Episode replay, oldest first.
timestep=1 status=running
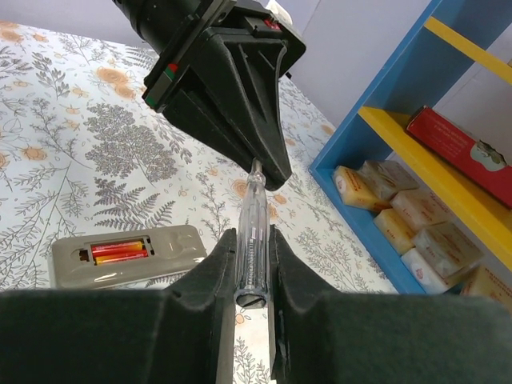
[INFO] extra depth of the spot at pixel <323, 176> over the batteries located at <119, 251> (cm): 25.9
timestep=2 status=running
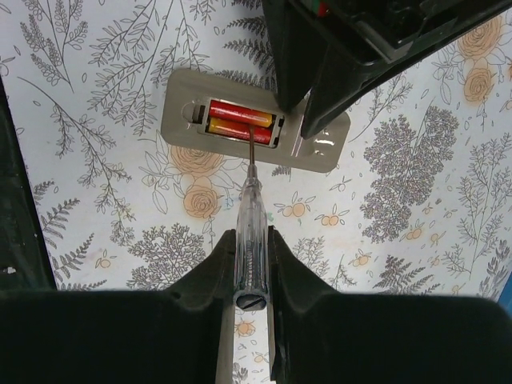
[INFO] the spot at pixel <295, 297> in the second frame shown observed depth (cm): 7.2
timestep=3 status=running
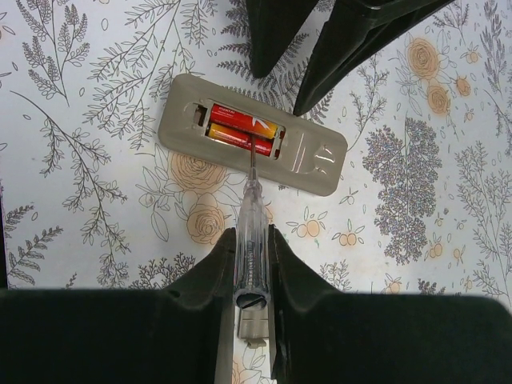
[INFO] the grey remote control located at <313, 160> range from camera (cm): 22.4
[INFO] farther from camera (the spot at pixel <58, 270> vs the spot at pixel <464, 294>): spot at pixel <464, 294>
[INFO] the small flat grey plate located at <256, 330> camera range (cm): 21.9
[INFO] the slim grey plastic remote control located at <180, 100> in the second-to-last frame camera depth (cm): 19.4
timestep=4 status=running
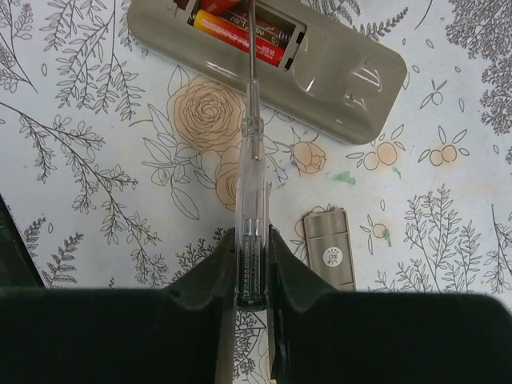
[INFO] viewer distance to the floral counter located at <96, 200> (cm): 16.2
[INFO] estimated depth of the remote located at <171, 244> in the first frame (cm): 30.1
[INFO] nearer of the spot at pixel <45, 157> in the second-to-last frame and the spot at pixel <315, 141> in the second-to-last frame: spot at pixel <45, 157> in the second-to-last frame
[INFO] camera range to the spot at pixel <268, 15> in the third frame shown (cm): 19.2
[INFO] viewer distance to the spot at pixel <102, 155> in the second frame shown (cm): 21.4
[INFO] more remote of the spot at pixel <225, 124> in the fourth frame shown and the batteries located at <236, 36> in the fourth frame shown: spot at pixel <225, 124> in the fourth frame shown
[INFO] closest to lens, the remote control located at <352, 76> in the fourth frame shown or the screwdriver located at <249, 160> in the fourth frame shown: screwdriver
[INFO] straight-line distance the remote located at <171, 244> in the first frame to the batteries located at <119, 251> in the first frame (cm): 4.7
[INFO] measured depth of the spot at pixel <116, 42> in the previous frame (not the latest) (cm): 20.1
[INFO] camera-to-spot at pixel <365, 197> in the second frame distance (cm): 27.8
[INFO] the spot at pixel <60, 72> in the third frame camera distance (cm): 18.8
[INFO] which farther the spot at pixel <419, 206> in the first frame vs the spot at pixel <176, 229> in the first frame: spot at pixel <419, 206> in the first frame
